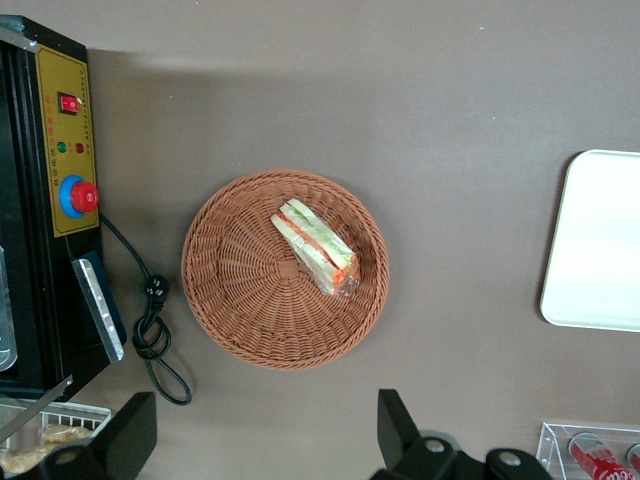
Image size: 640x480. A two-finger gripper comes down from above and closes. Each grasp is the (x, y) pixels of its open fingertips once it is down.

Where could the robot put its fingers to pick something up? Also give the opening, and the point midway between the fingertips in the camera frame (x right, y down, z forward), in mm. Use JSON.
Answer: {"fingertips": [[138, 310], [171, 312]], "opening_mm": 54, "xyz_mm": [-267, 106, 616]}

